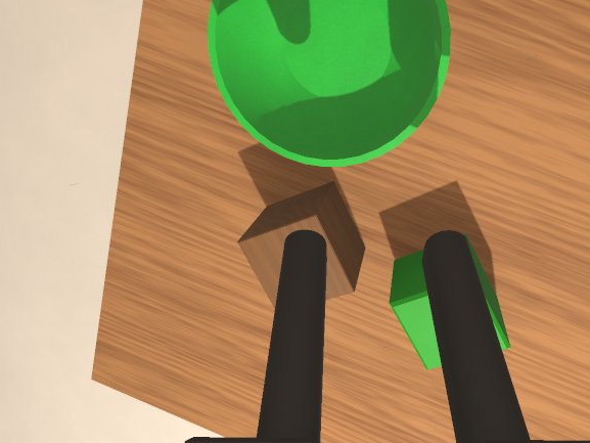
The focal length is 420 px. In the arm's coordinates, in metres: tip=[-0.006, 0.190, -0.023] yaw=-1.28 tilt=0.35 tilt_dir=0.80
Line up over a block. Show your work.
Block: at (308, 214)
Going straight down, the gripper lands at: (392, 165)
Error right in the image ≈ -0.031 m
Error up in the image ≈ -0.012 m
Image right, in the arm's axes = (cos(yaw), sin(yaw)) = (cos(-1.28), sin(-1.28)) = (0.287, -0.958)
Image up, in the arm's axes = (-sin(yaw), cos(yaw)) = (0.958, 0.287)
Move = error right * image right + error up * image up = -0.031 * (0.287, -0.958) + (-0.012) * (0.958, 0.287) = (-0.020, 0.026) m
New position = tip + move = (-0.006, 0.190) + (-0.020, 0.026) = (-0.026, 0.216) m
Length of the move = sqrt((-0.020)^2 + 0.026^2) = 0.033 m
Lined up before the move (within 0.02 m)? 0.033 >= 0.02, so no
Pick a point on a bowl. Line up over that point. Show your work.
Bowl: at (328, 37)
Going straight down, the gripper lands at: (392, 165)
Error right in the image ≈ -0.029 m
Error up in the image ≈ 0.054 m
Image right, in the arm's axes = (cos(yaw), sin(yaw)) = (cos(-1.28), sin(-1.28)) = (0.287, -0.958)
Image up, in the arm's axes = (-sin(yaw), cos(yaw)) = (0.958, 0.287)
Move = error right * image right + error up * image up = -0.029 * (0.287, -0.958) + 0.054 * (0.958, 0.287) = (0.043, 0.043) m
New position = tip + move = (-0.006, 0.190) + (0.043, 0.043) = (0.037, 0.233) m
Length of the move = sqrt(0.043^2 + 0.043^2) = 0.061 m
Lined up before the move (within 0.02 m)? 0.061 >= 0.02, so no
